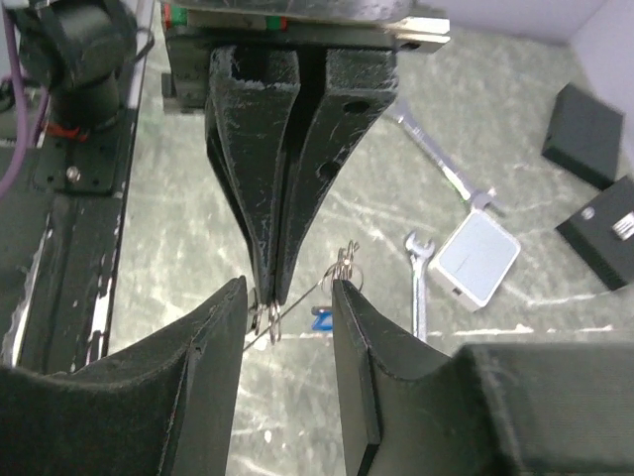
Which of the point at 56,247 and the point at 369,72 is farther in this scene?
the point at 56,247

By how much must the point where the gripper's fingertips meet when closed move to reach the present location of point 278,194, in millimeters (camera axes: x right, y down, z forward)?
(-4, -33, 5)

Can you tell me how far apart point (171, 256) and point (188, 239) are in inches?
0.93

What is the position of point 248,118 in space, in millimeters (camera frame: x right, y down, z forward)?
(-19, -33, 119)

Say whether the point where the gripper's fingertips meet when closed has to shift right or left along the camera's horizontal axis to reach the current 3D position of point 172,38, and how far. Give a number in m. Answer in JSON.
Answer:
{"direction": "left", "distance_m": 0.026}

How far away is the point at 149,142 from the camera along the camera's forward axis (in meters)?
0.458

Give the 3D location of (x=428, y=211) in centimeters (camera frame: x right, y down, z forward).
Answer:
(13.2, -3.1, 51.3)

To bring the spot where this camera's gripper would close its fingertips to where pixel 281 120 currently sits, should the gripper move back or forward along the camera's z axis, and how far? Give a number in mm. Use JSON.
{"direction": "back", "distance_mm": 27}

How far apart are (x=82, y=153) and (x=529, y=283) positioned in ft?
1.666

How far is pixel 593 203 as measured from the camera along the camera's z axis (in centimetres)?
56.1

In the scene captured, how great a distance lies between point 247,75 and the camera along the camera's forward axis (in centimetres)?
10.7

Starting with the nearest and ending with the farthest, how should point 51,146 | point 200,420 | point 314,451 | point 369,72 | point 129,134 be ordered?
point 200,420 < point 369,72 < point 314,451 < point 51,146 < point 129,134

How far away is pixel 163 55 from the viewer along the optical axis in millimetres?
518

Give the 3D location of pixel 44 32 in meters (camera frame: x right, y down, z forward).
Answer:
(-0.207, -0.156, 0.317)

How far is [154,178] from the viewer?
0.440 meters

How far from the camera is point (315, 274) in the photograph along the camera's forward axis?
0.439m

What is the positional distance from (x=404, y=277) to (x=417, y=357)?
39.4 centimetres

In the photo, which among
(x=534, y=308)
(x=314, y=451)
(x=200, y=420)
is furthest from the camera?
(x=534, y=308)

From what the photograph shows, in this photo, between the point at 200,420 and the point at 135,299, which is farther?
the point at 135,299

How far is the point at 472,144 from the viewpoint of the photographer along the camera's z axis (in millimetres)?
587

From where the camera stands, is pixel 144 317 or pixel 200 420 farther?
pixel 144 317

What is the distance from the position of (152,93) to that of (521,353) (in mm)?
528

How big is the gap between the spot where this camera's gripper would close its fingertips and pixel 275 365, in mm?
259

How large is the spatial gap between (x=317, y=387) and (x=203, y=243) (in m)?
0.174

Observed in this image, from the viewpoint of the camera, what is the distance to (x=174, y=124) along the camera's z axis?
1.565 ft

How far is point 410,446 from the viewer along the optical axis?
5.3cm

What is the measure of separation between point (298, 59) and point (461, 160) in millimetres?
494
